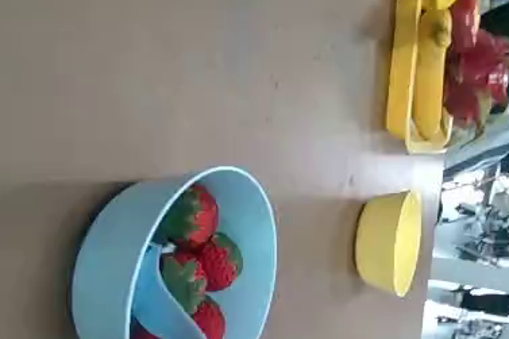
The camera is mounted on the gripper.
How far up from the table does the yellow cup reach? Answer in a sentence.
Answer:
Its top is 4.7 centimeters up.
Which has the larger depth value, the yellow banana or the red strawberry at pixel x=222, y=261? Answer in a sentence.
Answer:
The yellow banana is further away.
